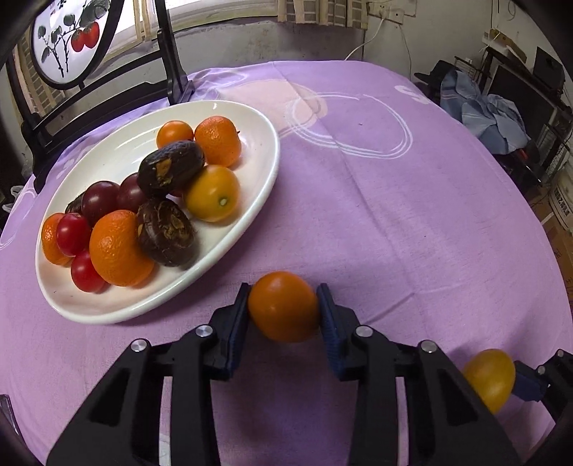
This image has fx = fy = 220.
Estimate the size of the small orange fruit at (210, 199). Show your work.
True span ≈ 3.4 cm
Edges: (199, 218), (229, 169)
Span in the image = √((229 - 199)² + (218 - 169)²) = 57 px
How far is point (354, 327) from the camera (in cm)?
8.3
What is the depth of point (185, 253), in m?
0.109
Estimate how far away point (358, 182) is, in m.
0.165
